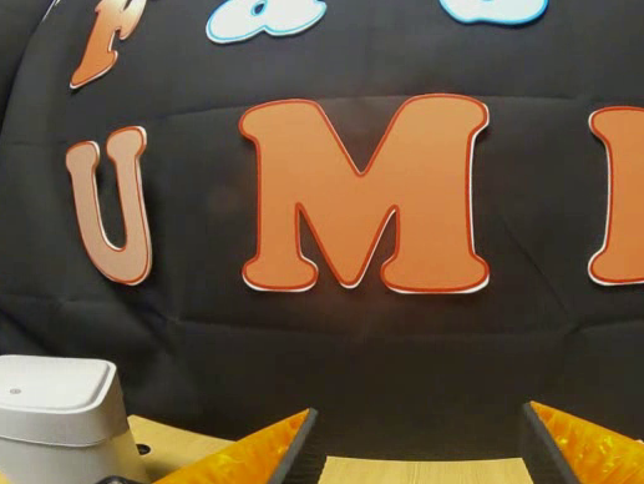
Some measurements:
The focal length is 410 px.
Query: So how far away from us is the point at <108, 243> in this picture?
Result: Around 0.681 metres.
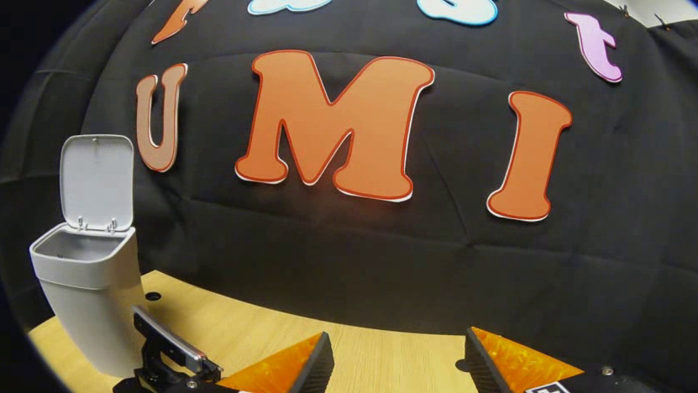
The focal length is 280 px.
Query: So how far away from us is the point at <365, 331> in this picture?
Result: Around 0.574 metres.
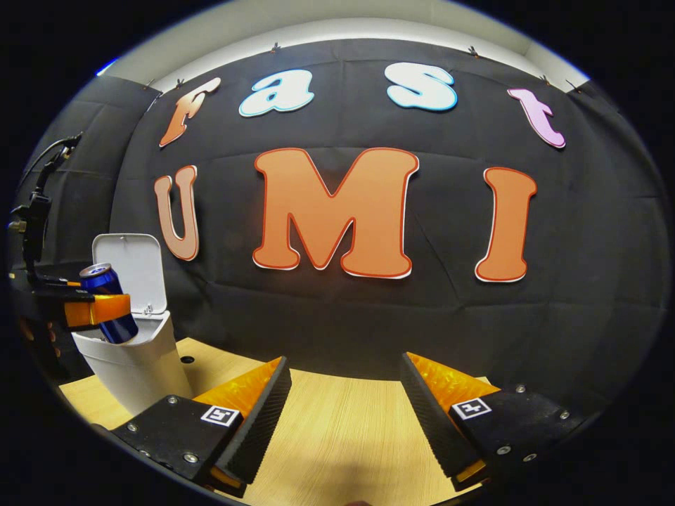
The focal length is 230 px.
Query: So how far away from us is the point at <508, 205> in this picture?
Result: Around 0.380 metres.
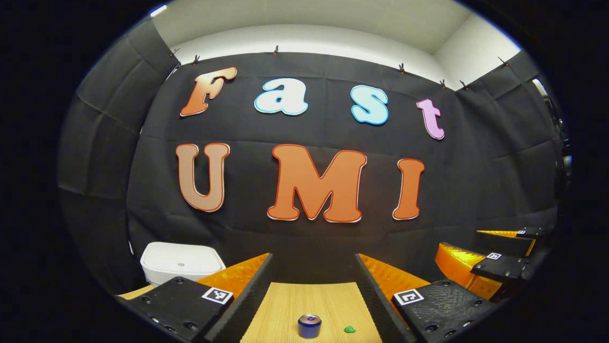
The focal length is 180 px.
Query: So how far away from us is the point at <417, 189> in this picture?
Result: Around 0.498 metres.
